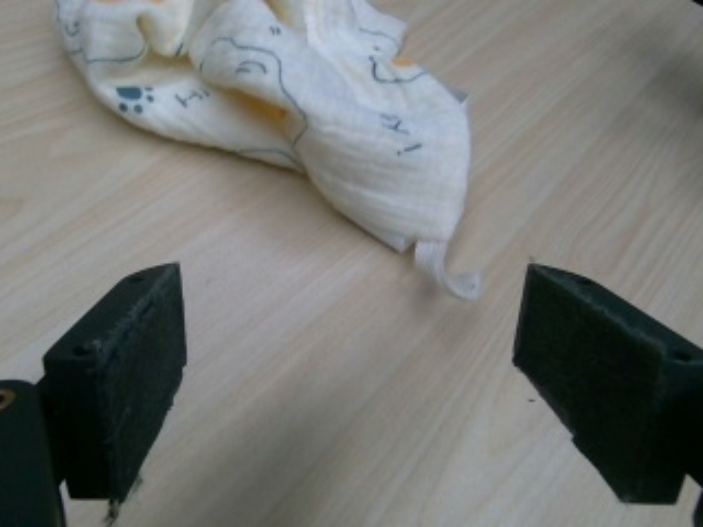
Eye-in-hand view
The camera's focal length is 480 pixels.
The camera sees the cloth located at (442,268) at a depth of 187 mm.
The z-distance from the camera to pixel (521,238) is 207 mm.
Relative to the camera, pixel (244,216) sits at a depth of 178 mm.
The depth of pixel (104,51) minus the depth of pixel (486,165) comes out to -59 mm.
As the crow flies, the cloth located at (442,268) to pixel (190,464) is 112 mm.
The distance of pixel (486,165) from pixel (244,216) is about 116 mm.
